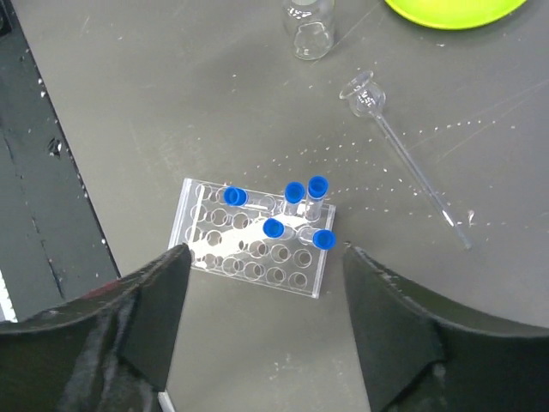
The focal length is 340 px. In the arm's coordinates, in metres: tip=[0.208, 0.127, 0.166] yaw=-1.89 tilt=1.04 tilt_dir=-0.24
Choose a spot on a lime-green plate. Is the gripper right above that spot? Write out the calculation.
Lime-green plate: at (447, 15)
Going straight down, the gripper lands at: (292, 259)
Error right in the image ~ 0.145 m
Error up in the image ~ 0.221 m
Image right, in the arm's axes = (cos(yaw), sin(yaw)) = (cos(-1.89), sin(-1.89)) = (-0.314, -0.949)
Image up, in the arm's axes = (-sin(yaw), cos(yaw)) = (0.949, -0.314)
Move = error right * image right + error up * image up = 0.145 * (-0.314, -0.949) + 0.221 * (0.949, -0.314) = (0.164, -0.207) m
Target = tip + move = (0.208, 0.127) + (0.164, -0.207) = (0.372, -0.080) m
Length of the move = sqrt(0.164**2 + (-0.207)**2) = 0.264 m
Lined up (within 0.02 m)? 0.264 >= 0.02, so no
